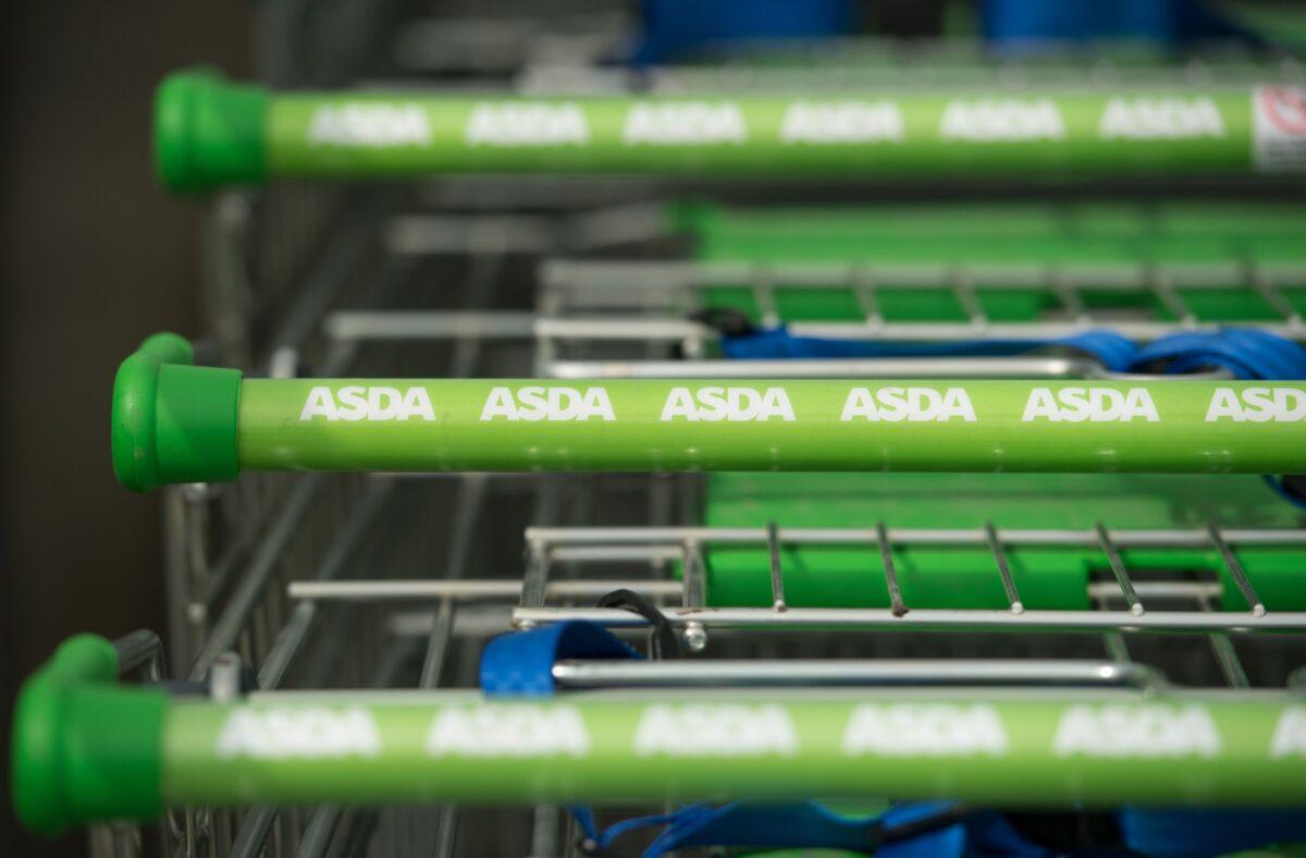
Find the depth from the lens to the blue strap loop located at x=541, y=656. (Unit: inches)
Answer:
29.9 in.
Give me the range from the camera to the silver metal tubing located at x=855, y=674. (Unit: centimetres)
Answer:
76.9 cm.
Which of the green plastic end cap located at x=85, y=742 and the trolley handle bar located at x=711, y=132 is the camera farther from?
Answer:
The trolley handle bar.
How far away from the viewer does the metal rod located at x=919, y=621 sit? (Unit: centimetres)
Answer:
82.2 cm.
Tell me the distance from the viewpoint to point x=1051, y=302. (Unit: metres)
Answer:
1.097 m.
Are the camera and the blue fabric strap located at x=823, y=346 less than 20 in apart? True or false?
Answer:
False.
